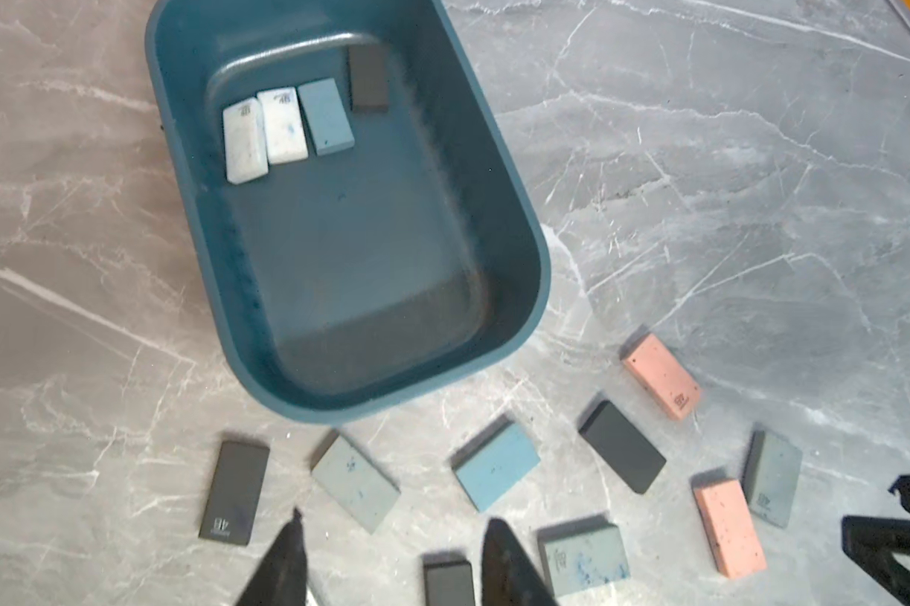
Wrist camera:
<question>Is the white eraser at (287, 147) past the 10 cm mark from the gripper's fingertips when measured in a straight line?
A: Yes B: No</question>
<answer>A</answer>
<question>Is the dark grey eraser at (237, 482) down or up from the light blue eraser at (321, 100), going by the image?
A: down B: up</question>
<answer>A</answer>
<question>Quick one: left or right to back the gripper off from the dark grey eraser at (237, 482)?
A: right B: left</question>
<answer>A</answer>
<question>Suppose the gripper slides to the right. Is it moving away from the light blue eraser at (321, 100)?
A: No B: Yes</question>
<answer>B</answer>
